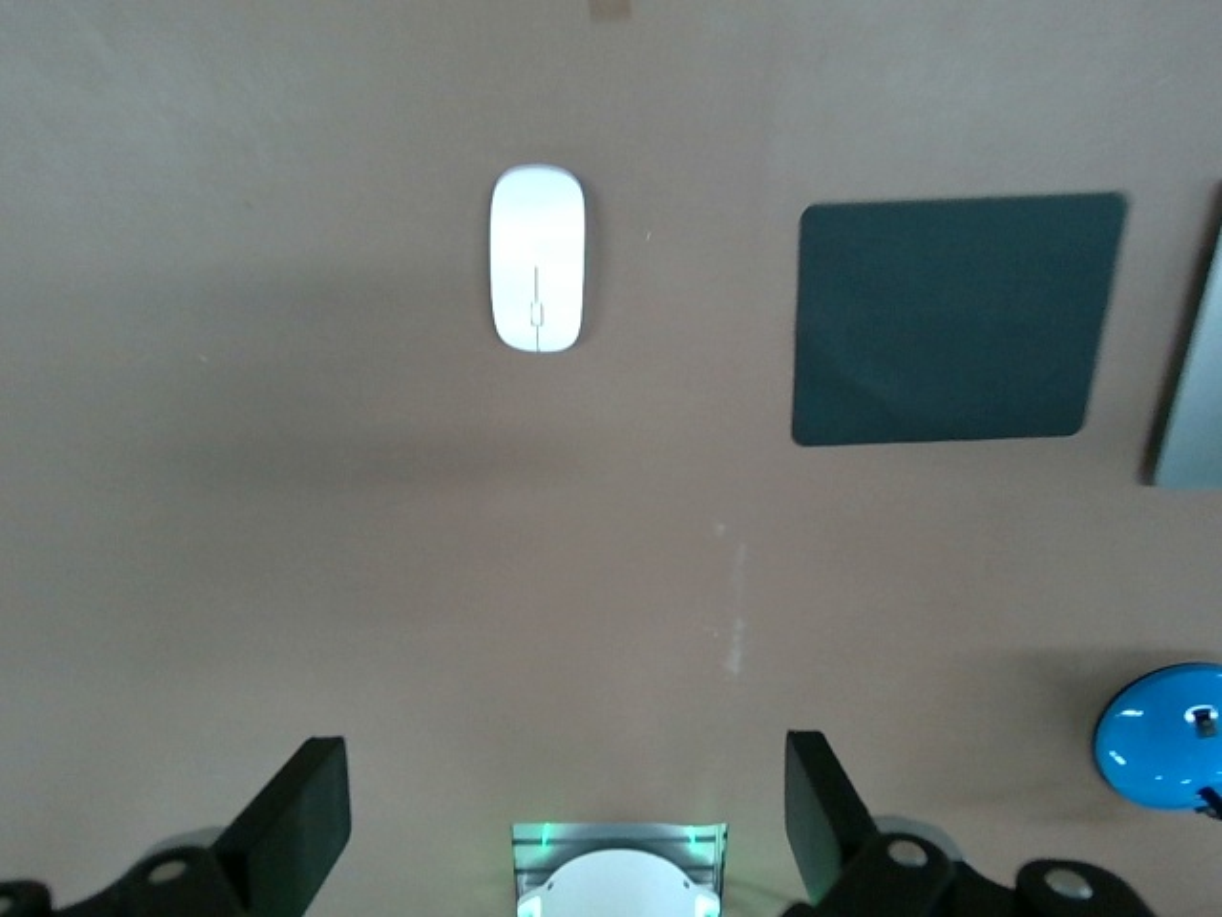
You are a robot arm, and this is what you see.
- What does the mouse @ (535, 258) measure lengthwise? A rough figure will do. Write numbers in words.
- four inches
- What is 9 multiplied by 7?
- 9 multiplied by 7 is 63.
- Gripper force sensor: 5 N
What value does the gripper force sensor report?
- 5 N
- width of the mouse @ (535, 258)? A rough figure will do. Write numbers in words.
- two inches
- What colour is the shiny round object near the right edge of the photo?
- The shiny round object is blue.
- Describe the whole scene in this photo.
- A plain greyish-brown surface holds a white computer mouse and a dark, rounded rectangular mat. A shiny blue round object and part of a grey flat-edged object are cut off at the right edge. Black gripper fingers reach in from the bottom, with a pale rounded part between them.
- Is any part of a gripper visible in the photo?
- Yes, parts of a gripper can be seen along the bottom edge.
